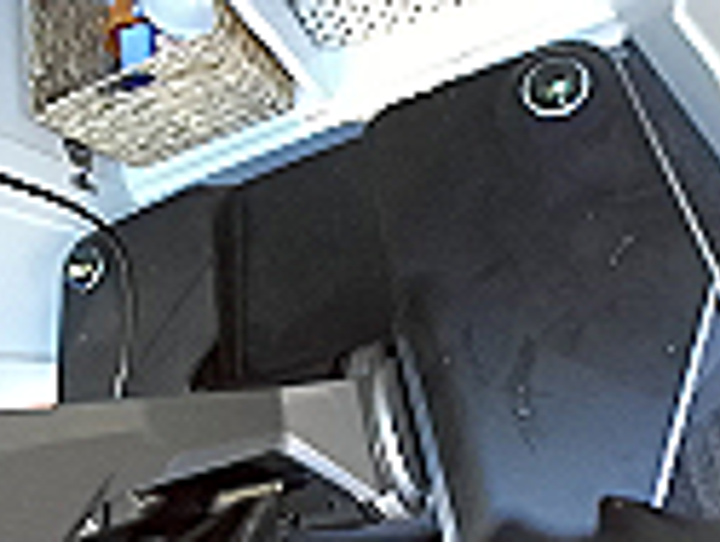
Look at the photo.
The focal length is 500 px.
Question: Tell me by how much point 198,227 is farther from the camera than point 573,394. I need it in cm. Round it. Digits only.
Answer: 18

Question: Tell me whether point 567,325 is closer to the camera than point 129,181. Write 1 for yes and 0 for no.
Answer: 1

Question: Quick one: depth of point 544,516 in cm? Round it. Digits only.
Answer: 36

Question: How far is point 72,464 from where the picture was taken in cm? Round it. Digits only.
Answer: 15

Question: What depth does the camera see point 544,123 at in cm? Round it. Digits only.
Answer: 44

